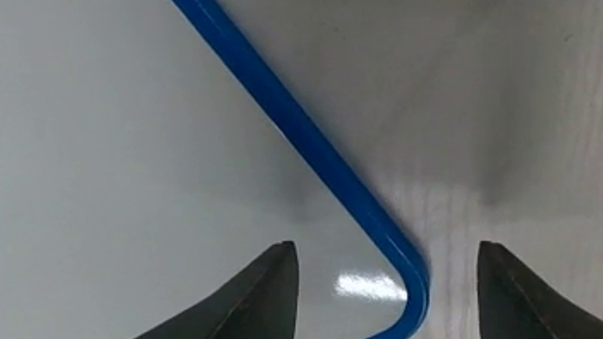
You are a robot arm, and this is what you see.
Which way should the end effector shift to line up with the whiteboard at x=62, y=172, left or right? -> left
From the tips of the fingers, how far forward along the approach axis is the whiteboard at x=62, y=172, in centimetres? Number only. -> 2.5
